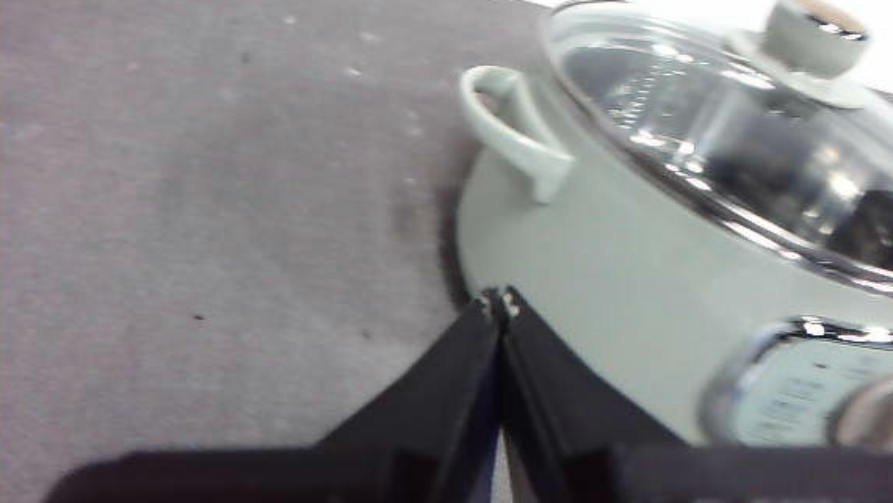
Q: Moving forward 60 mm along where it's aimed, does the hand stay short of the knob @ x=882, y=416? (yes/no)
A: yes
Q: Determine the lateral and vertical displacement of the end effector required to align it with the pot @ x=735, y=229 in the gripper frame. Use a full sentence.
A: In gripper coordinates, pointing the fingers straight at the pot @ x=735, y=229 calls for a shift of 84 mm right and 37 mm down.
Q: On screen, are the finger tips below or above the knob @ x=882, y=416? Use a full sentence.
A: The finger tips appear above the knob @ x=882, y=416 in the photo.
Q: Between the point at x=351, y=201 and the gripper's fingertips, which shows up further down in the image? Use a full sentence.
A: In the image, the gripper's fingertips appear further down.
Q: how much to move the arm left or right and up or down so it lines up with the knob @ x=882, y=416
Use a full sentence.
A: The planar move that aligns the end effector with the knob @ x=882, y=416 is 145 mm right and 111 mm down.
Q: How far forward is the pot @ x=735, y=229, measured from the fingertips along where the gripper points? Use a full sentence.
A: Measured along the approach axis, the fingertips are short of the pot @ x=735, y=229 by 113 mm.
